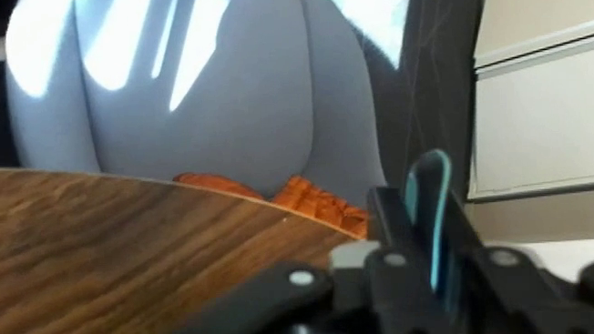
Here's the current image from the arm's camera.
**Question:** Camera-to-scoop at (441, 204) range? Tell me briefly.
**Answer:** Its depth is about 15 cm.

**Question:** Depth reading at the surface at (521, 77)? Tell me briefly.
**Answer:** I'd say 226 cm.

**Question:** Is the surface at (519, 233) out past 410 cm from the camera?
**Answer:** No

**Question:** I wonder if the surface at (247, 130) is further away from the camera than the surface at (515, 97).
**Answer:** No

